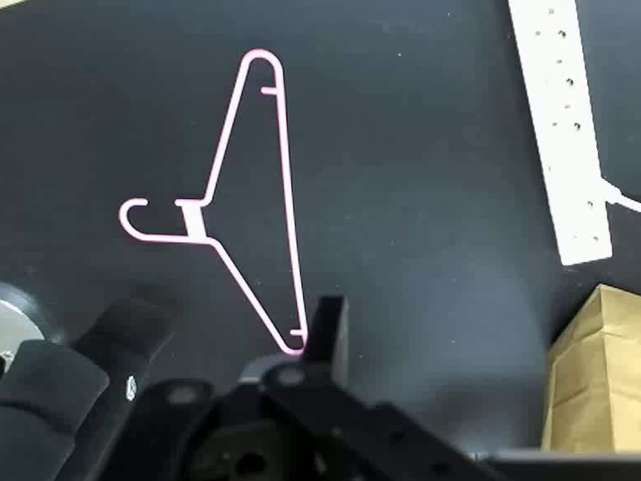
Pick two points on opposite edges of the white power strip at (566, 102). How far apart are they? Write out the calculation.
Physical span ≈ 5.3 cm
Edge pixels: (529, 110), (590, 98)
Span in pixels = √((590 − 529)² + (110 − 98)²) = 62 px
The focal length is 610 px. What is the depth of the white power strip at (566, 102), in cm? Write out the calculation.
Depth = focal length × physical span / span in pixels = 610 × 5.3 / 62 = 52.1 cm
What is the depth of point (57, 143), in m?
0.645
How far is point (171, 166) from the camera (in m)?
0.645
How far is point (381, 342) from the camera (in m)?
0.766
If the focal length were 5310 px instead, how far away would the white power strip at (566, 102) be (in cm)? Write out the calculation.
Depth = focal length × physical span / span in pixels = 5310 × 5.3 / 62 = 453.9 cm
